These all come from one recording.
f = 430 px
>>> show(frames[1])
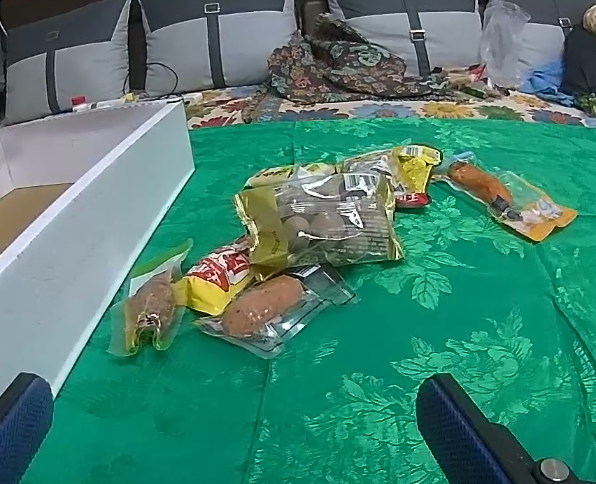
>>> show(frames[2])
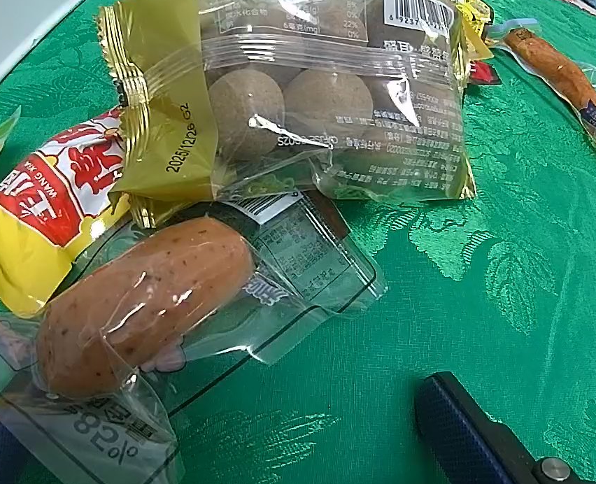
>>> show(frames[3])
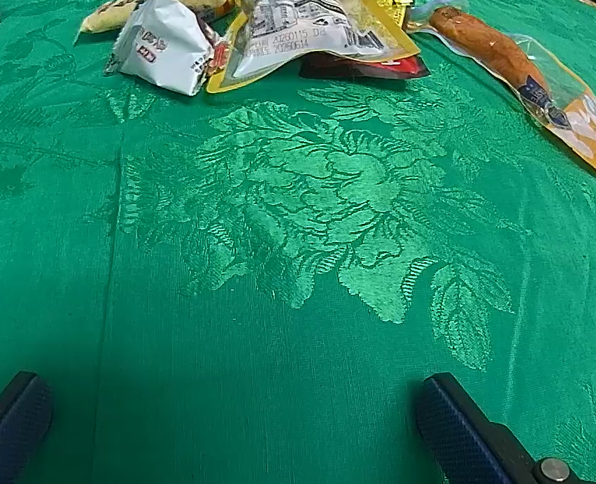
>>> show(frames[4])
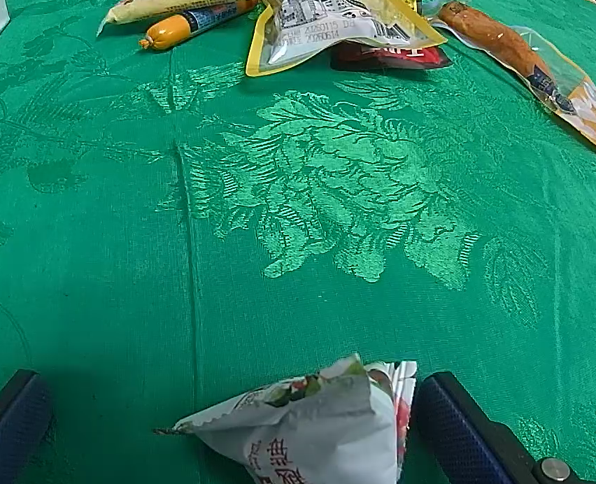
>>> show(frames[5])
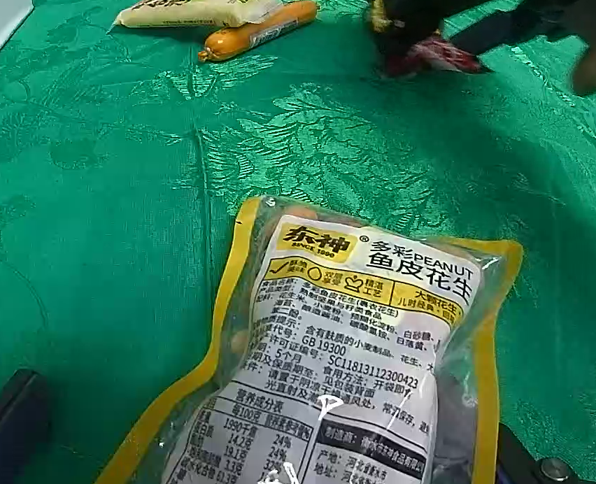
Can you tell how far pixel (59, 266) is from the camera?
12.6 cm.
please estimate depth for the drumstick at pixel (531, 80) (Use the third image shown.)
22.7 cm.
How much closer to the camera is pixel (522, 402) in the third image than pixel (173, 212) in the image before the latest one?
2.8 cm.
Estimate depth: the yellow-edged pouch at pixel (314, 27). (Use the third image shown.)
19.4 cm.
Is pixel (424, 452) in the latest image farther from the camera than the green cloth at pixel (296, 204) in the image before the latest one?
No.
